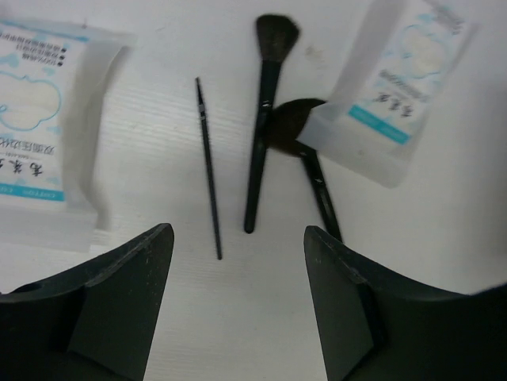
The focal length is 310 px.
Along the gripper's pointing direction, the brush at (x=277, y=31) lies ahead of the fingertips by 18.9 centimetres.
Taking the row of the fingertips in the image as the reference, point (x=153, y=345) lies below it.
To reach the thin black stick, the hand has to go left.
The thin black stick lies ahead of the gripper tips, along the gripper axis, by 15.9 centimetres.
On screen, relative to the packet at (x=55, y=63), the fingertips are lower.
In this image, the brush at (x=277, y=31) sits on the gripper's right.
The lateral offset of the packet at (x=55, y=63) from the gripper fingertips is 12.9 centimetres to the left.
